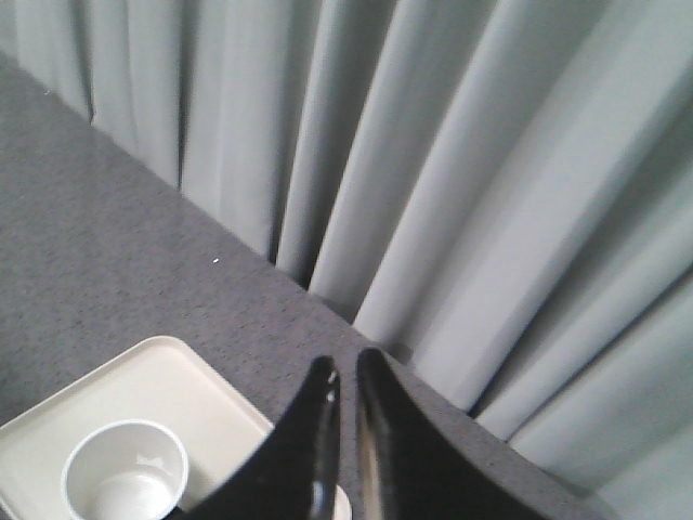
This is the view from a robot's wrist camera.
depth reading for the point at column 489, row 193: 0.559 metres
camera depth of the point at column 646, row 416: 0.543 metres
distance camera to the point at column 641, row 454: 0.587 metres
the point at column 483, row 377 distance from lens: 0.623 metres
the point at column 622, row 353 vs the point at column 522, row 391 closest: the point at column 622, row 353
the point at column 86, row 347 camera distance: 0.597 metres
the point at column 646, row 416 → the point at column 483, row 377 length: 0.165 metres
